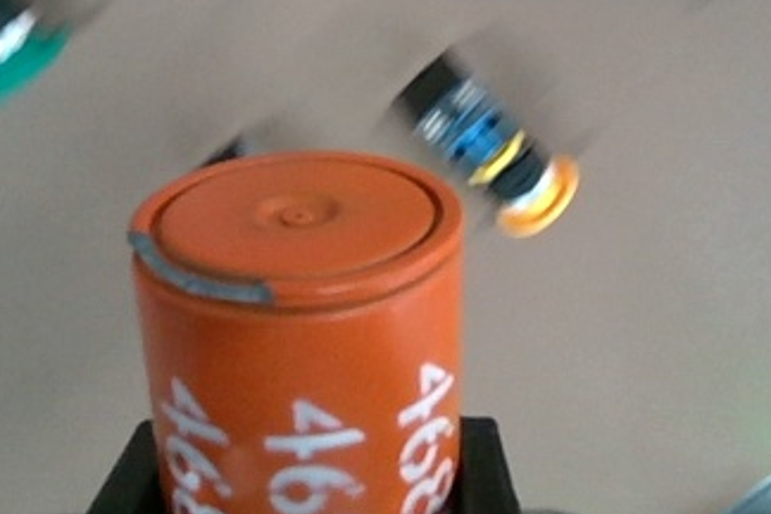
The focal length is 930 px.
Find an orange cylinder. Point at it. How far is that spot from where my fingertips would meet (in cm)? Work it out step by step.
Where the fingertips would meet: at (318, 468), depth ≈ 16.4 cm
Orange cylinder: at (298, 274), depth ≈ 11.2 cm
Ahead = object depth - fingertip depth = 11.2 - 16.4 = -5.2 cm
Right of the fingertips ≈ 0.1 cm
Down from the fingertips ≈ -4.3 cm
Total distance = √(ahead² + right² + down²) = √((-5.2)² + 0.1² + (-4.3)²) = 6.7 cm
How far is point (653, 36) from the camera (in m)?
0.406
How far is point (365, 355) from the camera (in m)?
0.112
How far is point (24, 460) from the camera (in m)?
0.416
